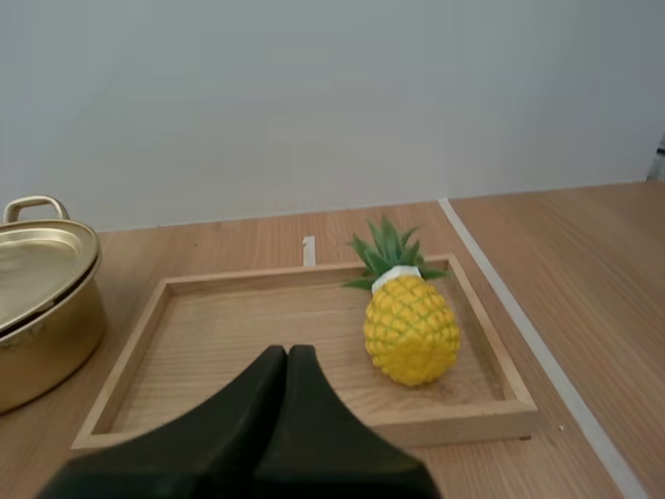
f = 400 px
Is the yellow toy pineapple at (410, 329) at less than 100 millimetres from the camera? no
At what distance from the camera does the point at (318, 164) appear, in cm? 46 centimetres from the camera.
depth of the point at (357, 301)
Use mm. About 333 millimetres from the camera.
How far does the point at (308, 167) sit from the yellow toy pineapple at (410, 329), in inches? Best guess: 11 inches.
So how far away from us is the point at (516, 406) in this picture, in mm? The depth is 222 millimetres.
